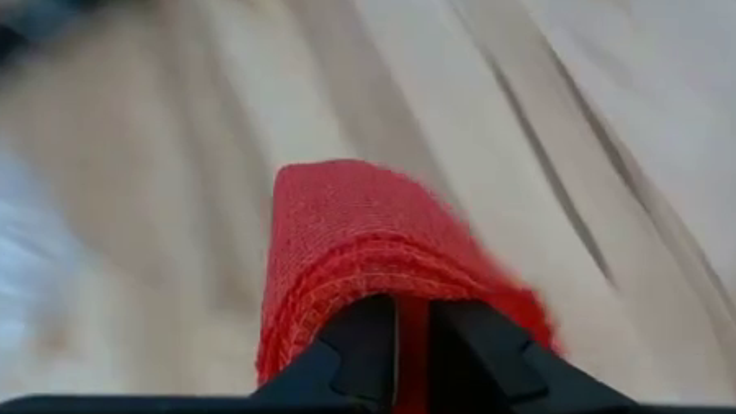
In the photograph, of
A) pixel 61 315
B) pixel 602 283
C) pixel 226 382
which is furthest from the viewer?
pixel 61 315

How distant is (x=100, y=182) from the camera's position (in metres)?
0.387

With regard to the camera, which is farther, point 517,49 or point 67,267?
point 67,267

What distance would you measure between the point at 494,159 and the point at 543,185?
0.101 ft

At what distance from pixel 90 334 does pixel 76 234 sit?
0.259 feet

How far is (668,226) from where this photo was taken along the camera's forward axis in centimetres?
26.7

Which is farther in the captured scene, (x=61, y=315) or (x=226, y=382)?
(x=61, y=315)

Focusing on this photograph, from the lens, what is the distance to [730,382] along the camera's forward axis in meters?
0.237

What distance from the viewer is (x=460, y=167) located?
309mm

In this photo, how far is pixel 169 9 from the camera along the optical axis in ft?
1.422

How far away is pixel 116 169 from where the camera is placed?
15.21 inches

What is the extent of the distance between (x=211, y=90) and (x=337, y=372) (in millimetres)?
358

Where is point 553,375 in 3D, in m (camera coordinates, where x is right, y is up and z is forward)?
(0.022, -0.020, 0.064)

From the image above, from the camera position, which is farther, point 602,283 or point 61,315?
point 61,315

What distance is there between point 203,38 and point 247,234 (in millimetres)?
175

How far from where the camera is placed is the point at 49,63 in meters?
0.457

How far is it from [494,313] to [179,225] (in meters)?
0.307

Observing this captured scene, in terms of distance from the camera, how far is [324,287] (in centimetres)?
9.2

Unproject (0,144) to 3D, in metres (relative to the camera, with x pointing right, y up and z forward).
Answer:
(-0.316, 0.054, 0.437)

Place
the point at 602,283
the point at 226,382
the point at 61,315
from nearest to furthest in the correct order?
the point at 602,283 < the point at 226,382 < the point at 61,315

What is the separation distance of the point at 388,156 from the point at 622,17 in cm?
15.7

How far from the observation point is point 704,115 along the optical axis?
28.0cm

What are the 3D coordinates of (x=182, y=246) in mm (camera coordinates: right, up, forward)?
(-124, -26, 346)
